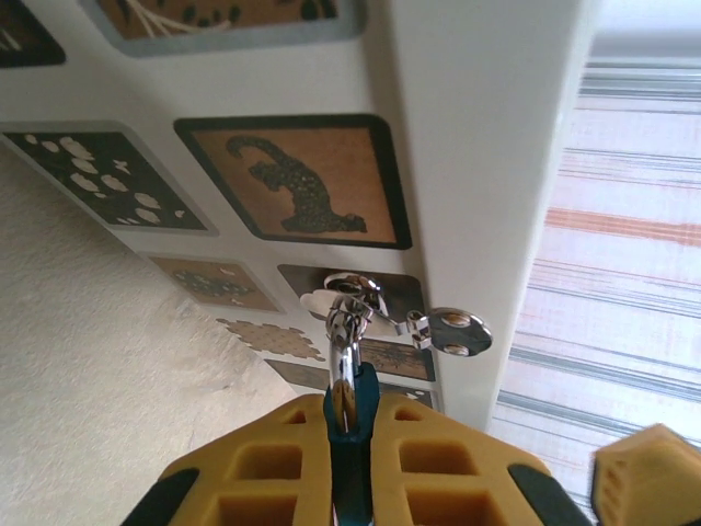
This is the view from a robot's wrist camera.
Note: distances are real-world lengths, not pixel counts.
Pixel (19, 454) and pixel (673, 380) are 75 cm apart.
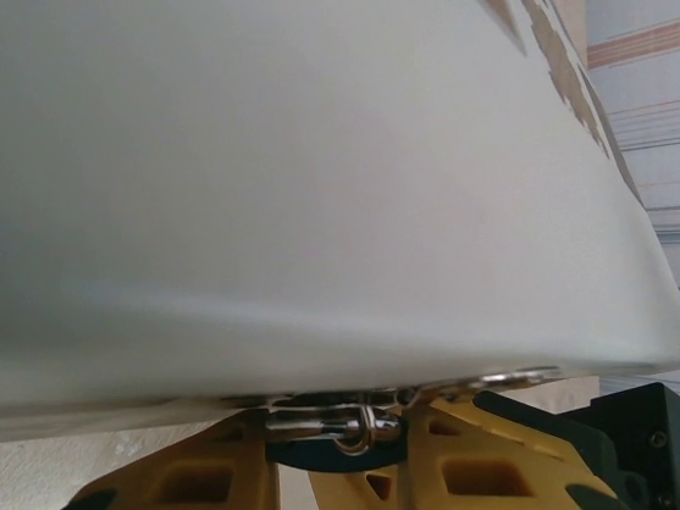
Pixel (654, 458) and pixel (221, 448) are 12 cm apart.
